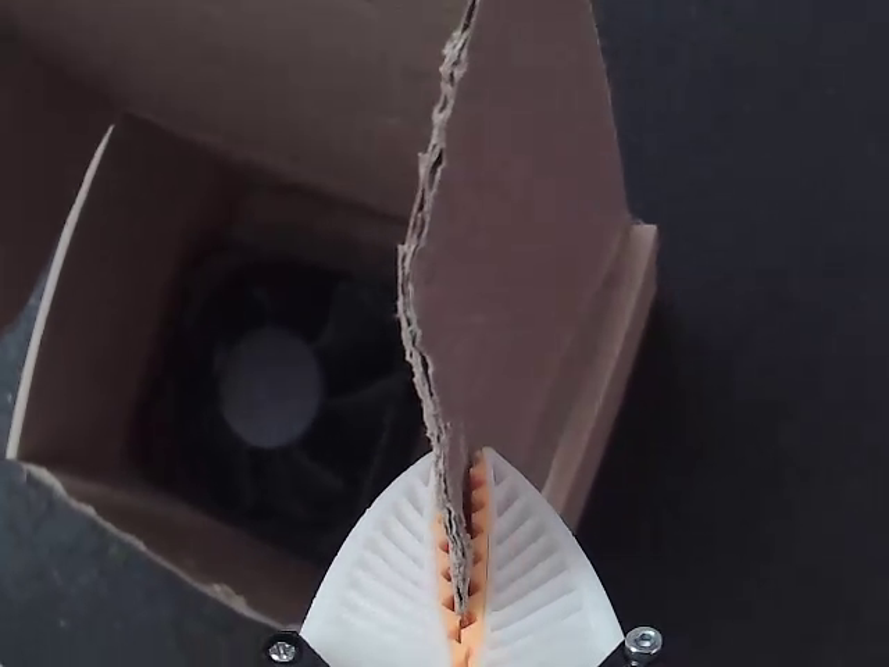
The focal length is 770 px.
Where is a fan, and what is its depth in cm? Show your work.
Pixel: (295, 409)
Edges: (259, 533), (325, 272)
Span in pixels = √((325 - 259)² + (533 - 272)²) = 269 px
Real span ≈ 9.5 cm
Depth = focal length · real span / span in pixels = 770 · 9.5 / 269 = 27.2 cm
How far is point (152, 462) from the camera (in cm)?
26.6
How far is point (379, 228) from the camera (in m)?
0.277
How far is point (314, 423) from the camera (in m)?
0.251
